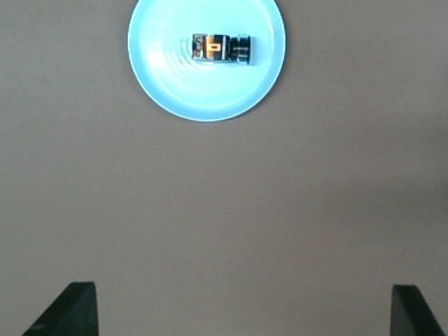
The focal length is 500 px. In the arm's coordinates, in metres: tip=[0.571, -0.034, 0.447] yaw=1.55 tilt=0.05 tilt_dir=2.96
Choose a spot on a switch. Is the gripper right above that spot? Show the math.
Switch: pixel (221, 47)
Going straight down, the gripper lands at: (264, 160)
Error right in the image ≈ -0.045 m
Error up in the image ≈ 0.135 m
Image right, in the arm's axes = (cos(yaw), sin(yaw)) = (cos(1.55), sin(1.55)) = (0.021, 1.000)
Image up, in the arm's axes = (-sin(yaw), cos(yaw)) = (-1.000, 0.021)
Move = error right * image right + error up * image up = -0.045 * (0.021, 1.000) + 0.135 * (-1.000, 0.021) = (-0.136, -0.042) m
New position = tip + move = (0.571, -0.034) + (-0.136, -0.042) = (0.435, -0.076) m
Distance to move = sqrt((-0.136)^2 + (-0.042)^2) = 0.142 m
Lined up (within 0.02 m)? 0.142 >= 0.02, so no
